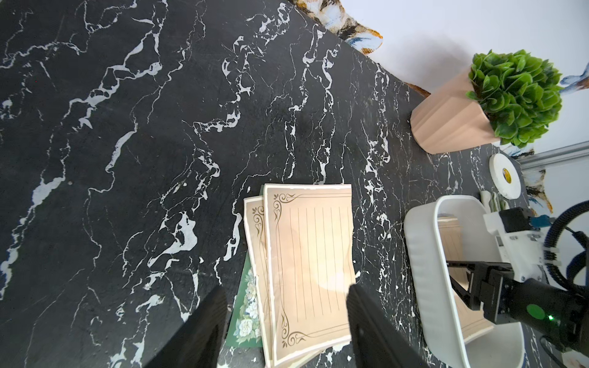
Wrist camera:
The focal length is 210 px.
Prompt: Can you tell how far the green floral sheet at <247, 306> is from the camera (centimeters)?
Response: 23.2 cm

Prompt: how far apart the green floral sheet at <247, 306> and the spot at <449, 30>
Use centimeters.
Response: 55.4 cm

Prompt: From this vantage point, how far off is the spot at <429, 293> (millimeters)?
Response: 307 mm

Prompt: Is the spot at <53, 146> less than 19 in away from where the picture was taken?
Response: yes

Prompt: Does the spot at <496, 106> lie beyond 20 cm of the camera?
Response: yes

